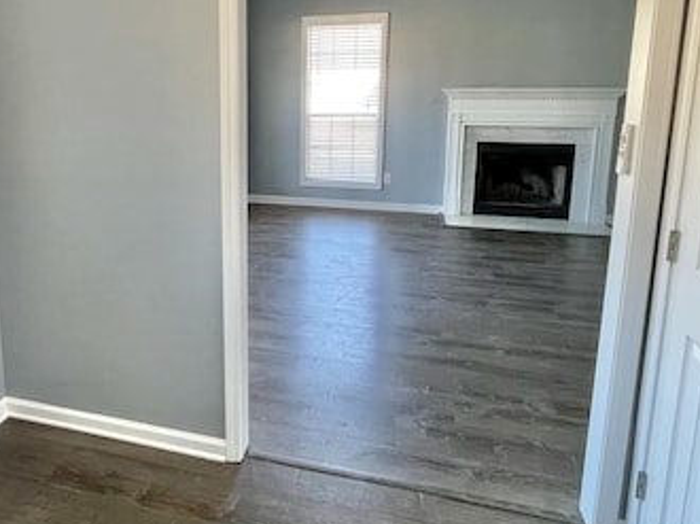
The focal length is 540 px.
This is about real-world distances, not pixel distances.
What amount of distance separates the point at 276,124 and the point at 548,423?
430 cm

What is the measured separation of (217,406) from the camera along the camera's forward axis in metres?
2.22

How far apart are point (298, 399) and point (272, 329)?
74 centimetres

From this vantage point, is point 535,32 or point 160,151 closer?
point 160,151

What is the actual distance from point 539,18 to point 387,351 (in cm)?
379

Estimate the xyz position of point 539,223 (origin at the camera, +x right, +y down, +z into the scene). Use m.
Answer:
(1.74, -0.45, 5.88)

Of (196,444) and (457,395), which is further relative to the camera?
(457,395)

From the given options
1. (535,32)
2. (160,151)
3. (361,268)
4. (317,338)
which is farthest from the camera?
(535,32)

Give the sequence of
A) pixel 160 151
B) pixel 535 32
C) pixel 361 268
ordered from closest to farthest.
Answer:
pixel 160 151 < pixel 361 268 < pixel 535 32

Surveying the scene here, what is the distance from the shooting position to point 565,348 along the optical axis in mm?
3520

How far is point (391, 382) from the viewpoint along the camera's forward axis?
3000mm

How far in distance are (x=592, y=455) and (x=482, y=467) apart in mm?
438

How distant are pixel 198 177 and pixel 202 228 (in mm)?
194

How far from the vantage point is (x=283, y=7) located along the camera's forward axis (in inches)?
219

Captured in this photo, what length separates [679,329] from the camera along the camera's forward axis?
5.90ft

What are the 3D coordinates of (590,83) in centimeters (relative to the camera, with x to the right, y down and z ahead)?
(216, -173, 552)

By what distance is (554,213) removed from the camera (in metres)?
5.90

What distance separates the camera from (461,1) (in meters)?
5.35

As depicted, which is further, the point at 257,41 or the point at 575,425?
the point at 257,41

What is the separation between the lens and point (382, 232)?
18.0ft

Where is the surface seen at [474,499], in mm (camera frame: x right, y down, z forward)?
(394, 822, 2304)

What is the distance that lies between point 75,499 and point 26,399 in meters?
0.59

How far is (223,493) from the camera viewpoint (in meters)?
2.14
